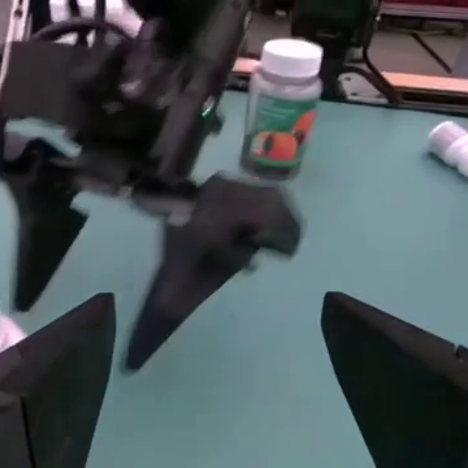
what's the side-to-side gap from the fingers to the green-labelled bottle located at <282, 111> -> right: 80 mm
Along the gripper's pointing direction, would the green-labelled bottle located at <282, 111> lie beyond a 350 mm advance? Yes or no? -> no
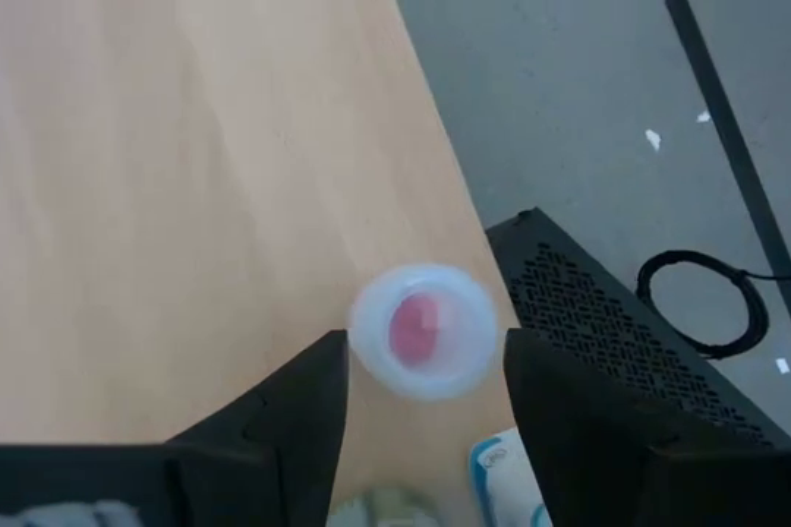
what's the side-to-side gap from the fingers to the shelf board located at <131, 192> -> left: 95 mm
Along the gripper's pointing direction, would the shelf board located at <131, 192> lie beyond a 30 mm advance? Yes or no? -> yes
